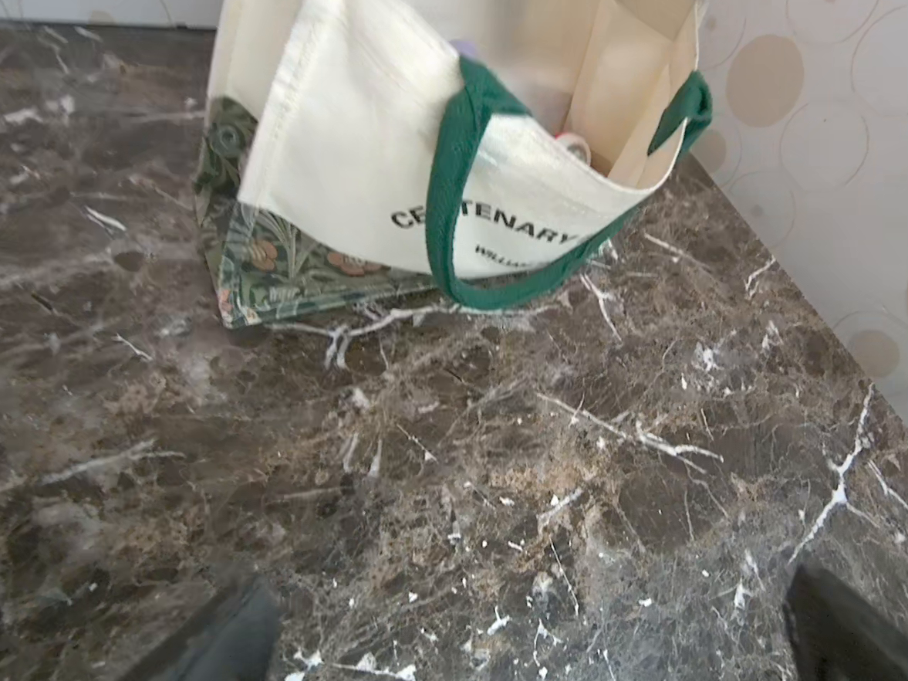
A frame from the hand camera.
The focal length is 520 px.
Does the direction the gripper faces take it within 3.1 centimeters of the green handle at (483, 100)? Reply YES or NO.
NO
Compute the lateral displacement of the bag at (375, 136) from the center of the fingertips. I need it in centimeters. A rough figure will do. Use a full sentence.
The sideways correction needed to align the end effector with the bag at (375, 136) is 7 centimeters left.
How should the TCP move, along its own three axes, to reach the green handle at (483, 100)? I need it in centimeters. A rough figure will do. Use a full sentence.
In the end effector's own frame, reaching the green handle at (483, 100) takes a move of 2 centimeters left, 6 centimeters up and 16 centimeters forward.
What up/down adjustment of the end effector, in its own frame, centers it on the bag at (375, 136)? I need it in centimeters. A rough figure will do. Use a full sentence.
In the eye-in-hand camera, the up/down gap between the gripper's aim and the bag at (375, 136) is 5 centimeters up.
